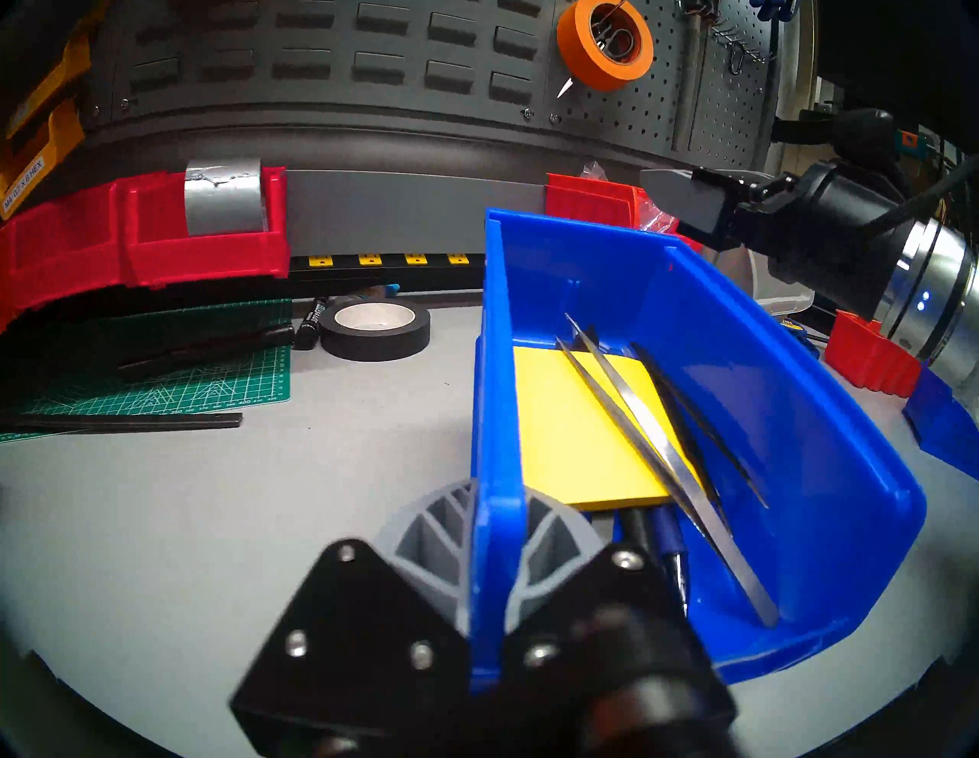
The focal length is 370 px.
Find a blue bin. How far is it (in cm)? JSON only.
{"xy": [838, 530], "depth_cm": 9.1}
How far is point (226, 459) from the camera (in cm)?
21.2
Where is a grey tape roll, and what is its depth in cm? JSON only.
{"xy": [222, 193], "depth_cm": 21.0}
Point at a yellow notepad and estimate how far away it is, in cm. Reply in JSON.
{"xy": [576, 456], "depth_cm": 14.3}
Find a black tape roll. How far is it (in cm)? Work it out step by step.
Location: (392, 332)
Edge pixels: (319, 329), (430, 329)
Apparent span = 430 - 319 = 111 px
True span ≈ 10.3 cm
Depth = focal length · true span / apparent span = 370 · 10.3 / 111 = 34.3 cm
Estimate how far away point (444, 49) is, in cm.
33.4
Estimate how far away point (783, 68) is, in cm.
60.4
